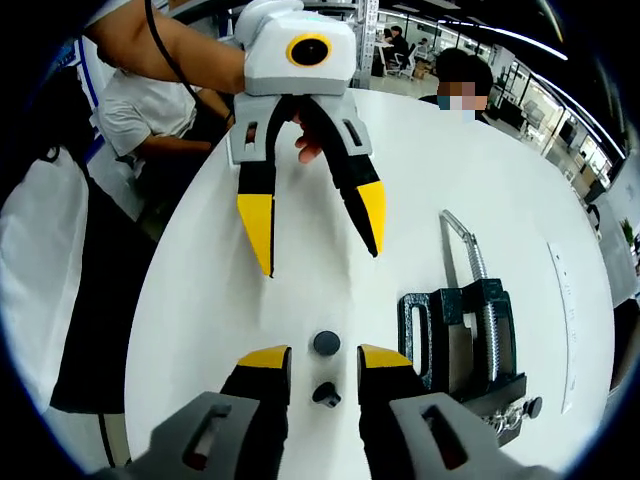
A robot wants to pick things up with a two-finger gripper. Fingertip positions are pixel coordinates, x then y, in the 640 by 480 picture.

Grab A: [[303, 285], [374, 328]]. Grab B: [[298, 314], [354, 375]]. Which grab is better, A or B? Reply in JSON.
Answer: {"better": "B", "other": "misses"}

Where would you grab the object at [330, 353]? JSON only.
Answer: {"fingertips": [[301, 333], [351, 355]]}

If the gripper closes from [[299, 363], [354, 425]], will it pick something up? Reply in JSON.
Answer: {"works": true}

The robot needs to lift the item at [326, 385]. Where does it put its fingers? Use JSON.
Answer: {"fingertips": [[297, 400], [352, 388]]}

